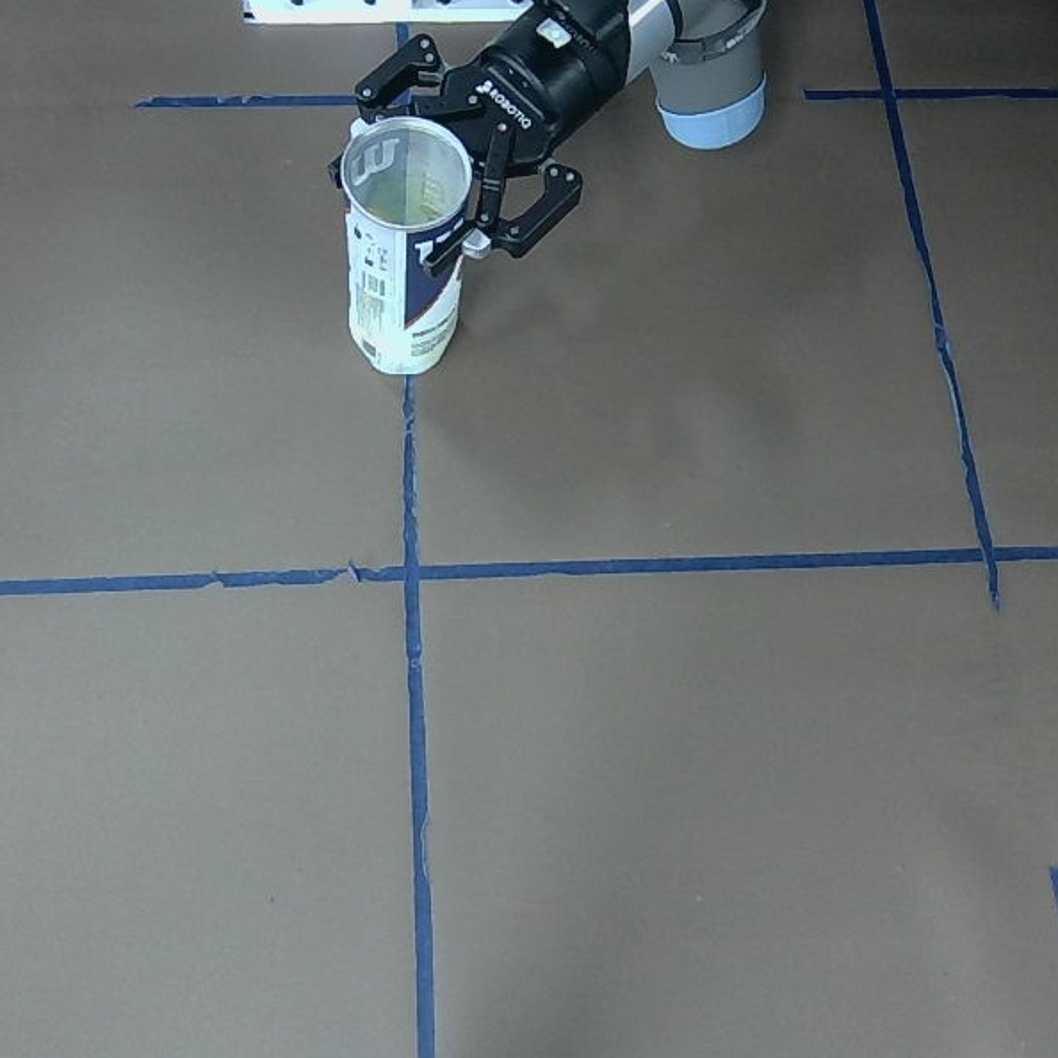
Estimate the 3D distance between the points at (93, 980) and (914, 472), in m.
0.63
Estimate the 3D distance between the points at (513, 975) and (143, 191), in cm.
62.0
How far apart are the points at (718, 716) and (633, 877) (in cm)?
11.7
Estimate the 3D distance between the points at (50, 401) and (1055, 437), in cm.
72.6
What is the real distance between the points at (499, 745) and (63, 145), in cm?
57.3
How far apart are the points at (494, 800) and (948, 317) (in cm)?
49.5
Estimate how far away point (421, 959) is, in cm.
73.5
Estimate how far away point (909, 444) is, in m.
0.89
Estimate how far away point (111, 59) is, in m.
1.00
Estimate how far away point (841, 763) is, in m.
0.79
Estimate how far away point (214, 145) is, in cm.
96.6
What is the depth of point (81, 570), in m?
0.82
